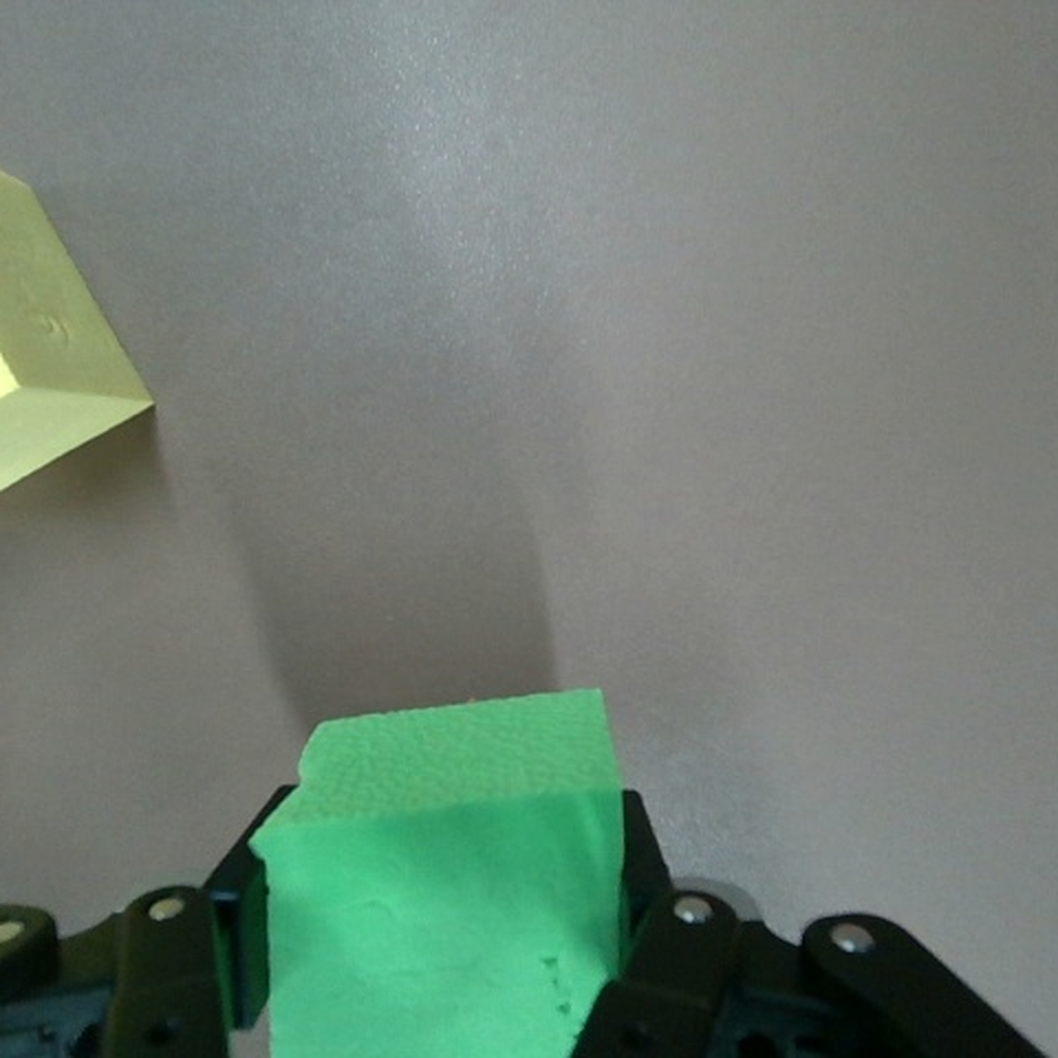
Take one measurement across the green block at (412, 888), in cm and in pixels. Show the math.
Physical size ≈ 5.0 cm
Opposite edges: (271, 902), (619, 869)
Size in pixels = √((619 − 271)² + (902 − 869)²) = 350 px
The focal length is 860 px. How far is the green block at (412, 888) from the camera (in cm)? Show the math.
Depth = focal length × physical size ÷ size in pixels = 860 × 5.0 ÷ 350 = 12.3 cm
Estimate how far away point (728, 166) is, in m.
0.213
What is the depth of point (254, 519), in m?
0.220
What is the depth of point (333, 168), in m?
0.211
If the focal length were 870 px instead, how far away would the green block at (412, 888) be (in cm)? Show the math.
Depth = focal length × physical size ÷ size in pixels = 870 × 5.0 ÷ 350 = 12.4 cm
